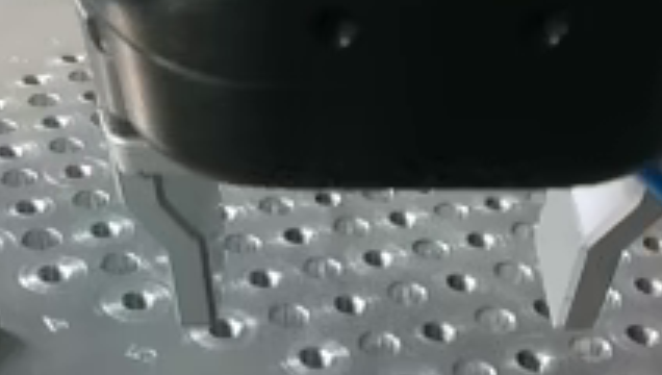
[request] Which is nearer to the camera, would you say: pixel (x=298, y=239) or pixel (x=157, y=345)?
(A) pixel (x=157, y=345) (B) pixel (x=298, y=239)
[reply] A
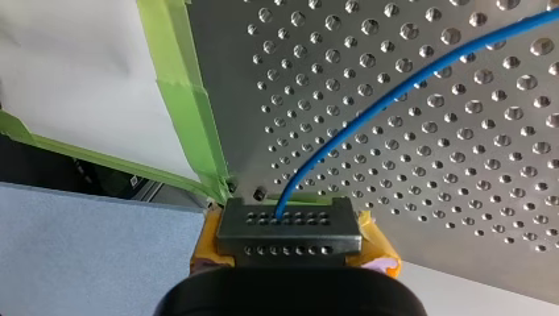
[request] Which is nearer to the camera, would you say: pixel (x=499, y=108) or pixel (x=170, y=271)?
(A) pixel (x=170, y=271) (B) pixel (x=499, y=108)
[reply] B
